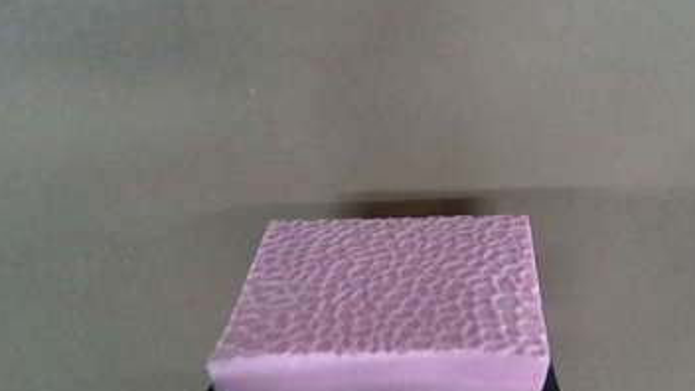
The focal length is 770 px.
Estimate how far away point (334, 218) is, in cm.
20.2
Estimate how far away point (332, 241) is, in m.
0.16
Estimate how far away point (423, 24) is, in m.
0.19
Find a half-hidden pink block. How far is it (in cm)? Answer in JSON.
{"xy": [382, 356], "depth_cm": 12.6}
